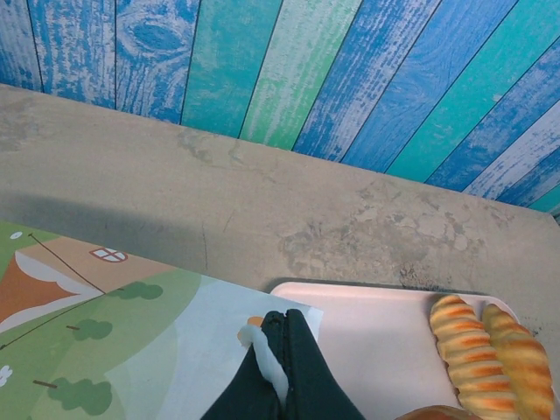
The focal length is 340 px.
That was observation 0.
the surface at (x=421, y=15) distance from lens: 0.439 m
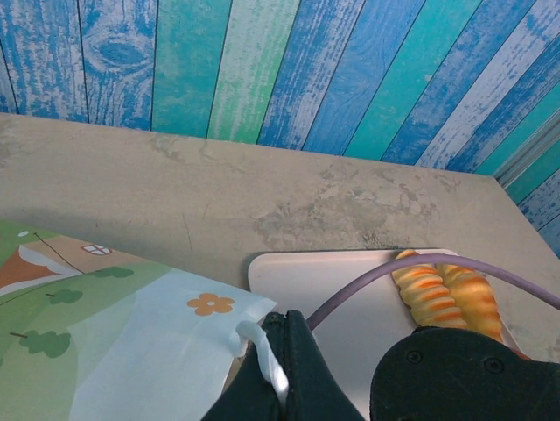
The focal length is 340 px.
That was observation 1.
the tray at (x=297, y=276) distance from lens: 0.461 m
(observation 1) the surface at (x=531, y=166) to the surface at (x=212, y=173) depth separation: 0.276 m
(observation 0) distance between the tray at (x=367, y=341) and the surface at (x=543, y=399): 0.211 m
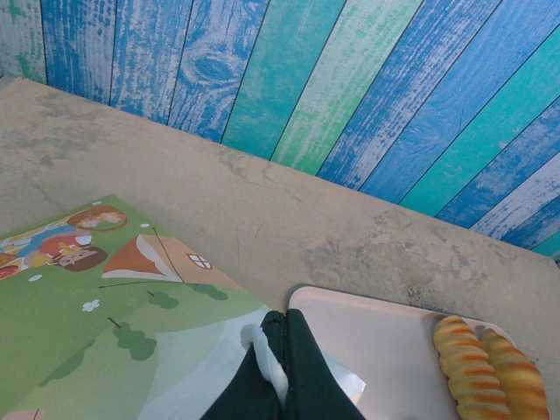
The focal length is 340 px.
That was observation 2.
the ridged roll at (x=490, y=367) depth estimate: 0.434 m
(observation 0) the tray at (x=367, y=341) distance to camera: 0.399 m
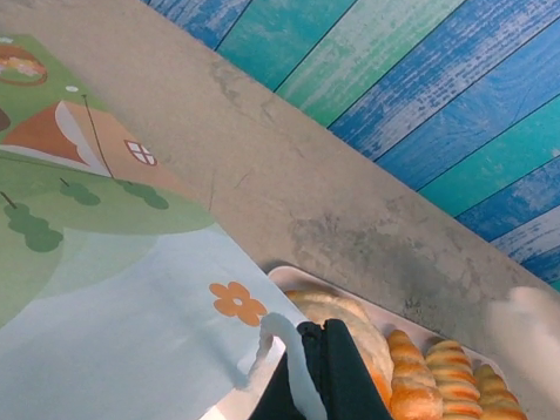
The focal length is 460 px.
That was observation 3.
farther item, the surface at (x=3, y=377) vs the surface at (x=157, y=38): the surface at (x=157, y=38)
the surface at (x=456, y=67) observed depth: 0.561 m
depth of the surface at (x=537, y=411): 0.619 m
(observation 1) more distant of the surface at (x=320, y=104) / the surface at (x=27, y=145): the surface at (x=320, y=104)
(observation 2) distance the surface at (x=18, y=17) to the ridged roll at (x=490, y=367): 0.791 m
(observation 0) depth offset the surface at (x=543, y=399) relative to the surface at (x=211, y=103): -0.123 m
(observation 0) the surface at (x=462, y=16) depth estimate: 0.443 m
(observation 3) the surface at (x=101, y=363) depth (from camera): 0.169 m
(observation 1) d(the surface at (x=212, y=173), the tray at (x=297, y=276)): 0.214 m
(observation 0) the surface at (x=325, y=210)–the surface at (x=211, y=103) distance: 0.236 m
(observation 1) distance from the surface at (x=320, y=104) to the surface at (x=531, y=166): 0.576 m
